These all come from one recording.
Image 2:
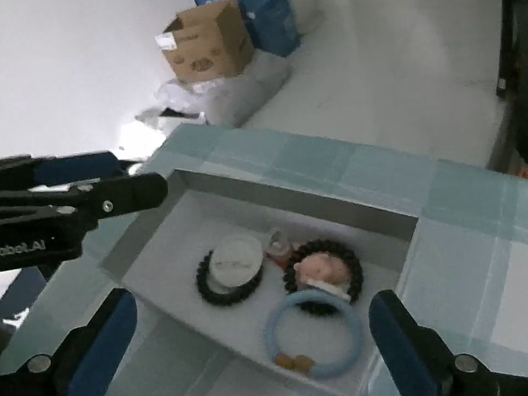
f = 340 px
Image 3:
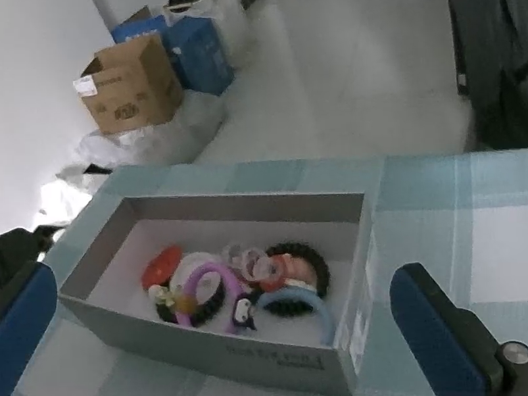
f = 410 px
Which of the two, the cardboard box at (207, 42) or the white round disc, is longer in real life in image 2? the cardboard box
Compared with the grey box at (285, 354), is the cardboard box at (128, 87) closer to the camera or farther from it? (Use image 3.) farther
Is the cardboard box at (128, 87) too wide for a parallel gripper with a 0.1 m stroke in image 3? yes
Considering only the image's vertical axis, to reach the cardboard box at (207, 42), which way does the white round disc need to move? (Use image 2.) up
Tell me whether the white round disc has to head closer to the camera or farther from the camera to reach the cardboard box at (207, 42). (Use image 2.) farther
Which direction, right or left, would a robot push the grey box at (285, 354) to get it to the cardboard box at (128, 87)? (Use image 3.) left
